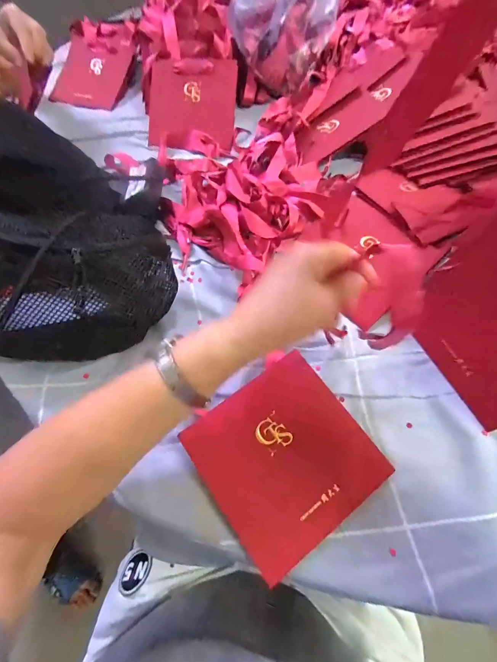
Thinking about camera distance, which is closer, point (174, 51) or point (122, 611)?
point (122, 611)

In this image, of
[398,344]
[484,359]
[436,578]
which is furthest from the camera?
[398,344]

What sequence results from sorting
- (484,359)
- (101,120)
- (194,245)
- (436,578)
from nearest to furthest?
(436,578), (484,359), (194,245), (101,120)

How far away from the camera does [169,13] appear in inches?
19.44

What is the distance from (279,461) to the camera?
266mm

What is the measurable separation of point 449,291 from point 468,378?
8.7 cm

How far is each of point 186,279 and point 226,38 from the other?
0.426 meters

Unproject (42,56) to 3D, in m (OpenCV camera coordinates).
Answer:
(-0.309, -0.413, 0.453)

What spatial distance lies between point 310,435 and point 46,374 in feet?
0.897

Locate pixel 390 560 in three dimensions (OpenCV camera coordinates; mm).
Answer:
(115, 187, 245)

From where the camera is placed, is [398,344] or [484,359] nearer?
[484,359]

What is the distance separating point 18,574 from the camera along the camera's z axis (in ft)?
0.598

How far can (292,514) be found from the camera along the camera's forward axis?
252mm

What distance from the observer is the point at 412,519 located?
0.839ft

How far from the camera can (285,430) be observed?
0.276 meters

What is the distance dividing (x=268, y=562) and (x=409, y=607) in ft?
0.367

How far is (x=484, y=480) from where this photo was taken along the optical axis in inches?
10.44

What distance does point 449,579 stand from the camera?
0.237m

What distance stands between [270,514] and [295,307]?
6.98 inches

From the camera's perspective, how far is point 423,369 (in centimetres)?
31.3

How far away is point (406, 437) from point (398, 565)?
0.103m

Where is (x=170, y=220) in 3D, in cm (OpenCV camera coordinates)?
(-10.4, -14.8, 40.3)

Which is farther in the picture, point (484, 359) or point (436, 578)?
point (484, 359)
